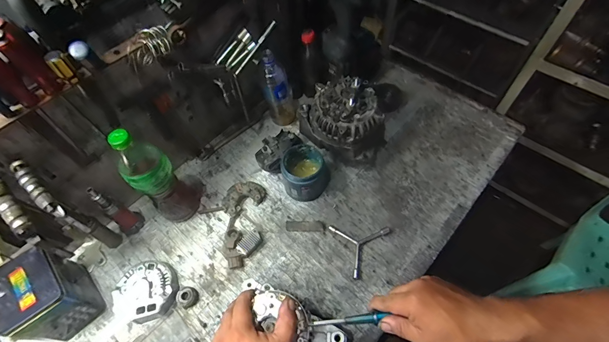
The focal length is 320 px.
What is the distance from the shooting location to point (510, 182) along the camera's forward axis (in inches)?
61.32

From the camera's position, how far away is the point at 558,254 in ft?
3.639

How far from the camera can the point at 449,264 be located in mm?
1745

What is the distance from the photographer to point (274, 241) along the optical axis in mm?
683

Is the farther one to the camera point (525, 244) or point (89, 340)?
point (525, 244)

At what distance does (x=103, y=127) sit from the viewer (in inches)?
22.32

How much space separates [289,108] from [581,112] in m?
1.156

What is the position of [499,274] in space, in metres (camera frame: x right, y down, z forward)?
(1.005, 0.533, 1.649)

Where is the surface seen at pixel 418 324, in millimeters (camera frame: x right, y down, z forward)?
(144, 195, 406)

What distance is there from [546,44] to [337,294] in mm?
1092

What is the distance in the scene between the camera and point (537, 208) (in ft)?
5.035

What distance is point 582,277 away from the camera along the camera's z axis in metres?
1.047

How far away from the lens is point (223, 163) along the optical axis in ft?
2.594

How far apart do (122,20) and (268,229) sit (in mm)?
459

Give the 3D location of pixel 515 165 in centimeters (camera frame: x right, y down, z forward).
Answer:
(98.3, -2.7, 149.7)

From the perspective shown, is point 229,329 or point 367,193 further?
point 367,193

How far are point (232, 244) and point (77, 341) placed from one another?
32.6cm

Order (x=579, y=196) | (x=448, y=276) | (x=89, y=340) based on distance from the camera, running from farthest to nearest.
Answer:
(x=448, y=276) > (x=579, y=196) > (x=89, y=340)

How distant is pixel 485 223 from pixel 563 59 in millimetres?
895

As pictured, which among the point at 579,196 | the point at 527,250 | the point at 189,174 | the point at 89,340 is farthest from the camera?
the point at 527,250

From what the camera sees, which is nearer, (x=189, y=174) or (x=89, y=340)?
(x=89, y=340)

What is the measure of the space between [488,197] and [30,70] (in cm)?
181.7

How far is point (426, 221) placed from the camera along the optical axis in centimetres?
69.0
